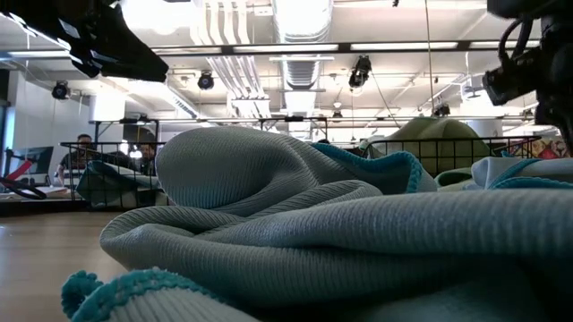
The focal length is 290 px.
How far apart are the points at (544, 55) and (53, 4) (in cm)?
46.9
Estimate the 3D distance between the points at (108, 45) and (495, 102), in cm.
44.6
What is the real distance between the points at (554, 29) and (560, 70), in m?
0.094
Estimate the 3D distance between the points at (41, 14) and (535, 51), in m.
0.519
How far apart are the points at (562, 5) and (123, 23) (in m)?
0.465
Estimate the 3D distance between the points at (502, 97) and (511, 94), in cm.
0.9
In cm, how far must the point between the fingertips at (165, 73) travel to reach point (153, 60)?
3.1
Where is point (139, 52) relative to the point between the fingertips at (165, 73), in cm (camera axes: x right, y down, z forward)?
-1.2, -1.2, -4.1
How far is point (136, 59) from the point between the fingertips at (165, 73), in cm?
4.4
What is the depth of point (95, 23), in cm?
29.3
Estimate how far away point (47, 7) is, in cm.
29.6
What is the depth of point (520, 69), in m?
0.305
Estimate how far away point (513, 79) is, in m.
0.319
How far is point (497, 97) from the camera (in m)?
0.345
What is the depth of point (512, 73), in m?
0.311
